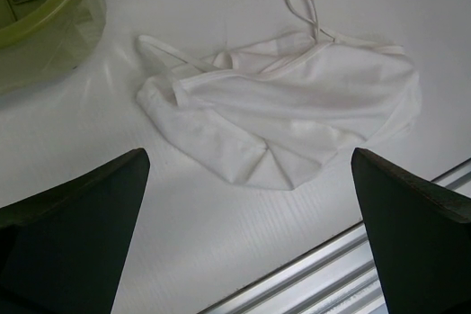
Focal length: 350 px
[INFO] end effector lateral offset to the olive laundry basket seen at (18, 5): 8.1 inches left
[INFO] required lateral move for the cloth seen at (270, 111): Right
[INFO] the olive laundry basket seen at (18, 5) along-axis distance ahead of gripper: 7.4 inches
